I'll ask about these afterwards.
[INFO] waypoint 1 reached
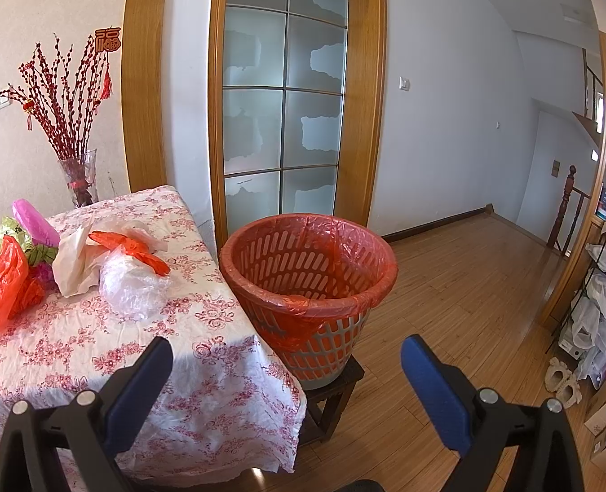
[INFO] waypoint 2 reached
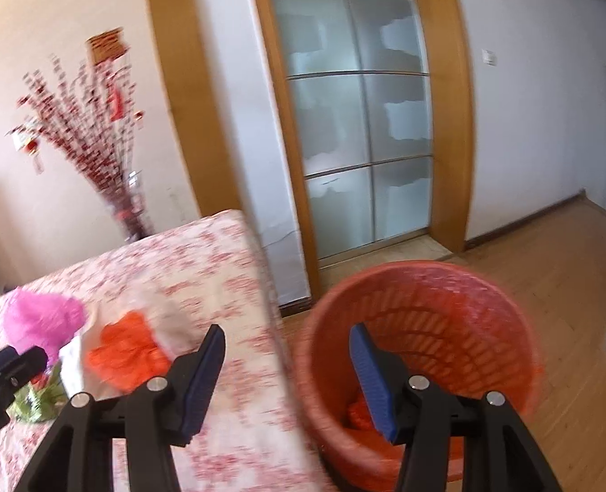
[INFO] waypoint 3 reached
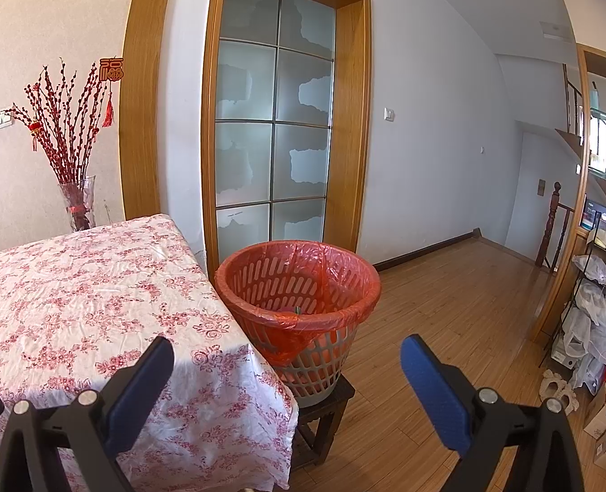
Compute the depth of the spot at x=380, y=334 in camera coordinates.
That's 146 cm.
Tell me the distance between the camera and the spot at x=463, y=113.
229 cm.
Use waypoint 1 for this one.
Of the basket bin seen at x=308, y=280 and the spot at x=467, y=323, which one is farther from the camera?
I'd go with the spot at x=467, y=323.
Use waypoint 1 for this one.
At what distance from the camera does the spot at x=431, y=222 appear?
Depth: 244 cm.
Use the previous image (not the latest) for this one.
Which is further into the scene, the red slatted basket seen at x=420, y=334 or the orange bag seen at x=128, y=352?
Probably the red slatted basket.
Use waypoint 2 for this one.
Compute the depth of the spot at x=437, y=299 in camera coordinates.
36 cm from the camera.
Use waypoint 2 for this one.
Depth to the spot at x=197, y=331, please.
That's 29 cm.
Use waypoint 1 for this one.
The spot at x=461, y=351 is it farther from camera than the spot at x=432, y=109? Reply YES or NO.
NO.
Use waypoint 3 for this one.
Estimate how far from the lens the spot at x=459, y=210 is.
Approximately 282 cm.
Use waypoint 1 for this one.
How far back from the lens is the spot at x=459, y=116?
Somewhere near 200 cm.
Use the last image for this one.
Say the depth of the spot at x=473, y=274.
Approximately 229 cm.
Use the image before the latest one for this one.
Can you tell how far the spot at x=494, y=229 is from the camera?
The camera is 161 cm from the spot at x=494, y=229.
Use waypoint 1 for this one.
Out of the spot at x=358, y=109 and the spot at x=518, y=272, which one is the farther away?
That's the spot at x=518, y=272.
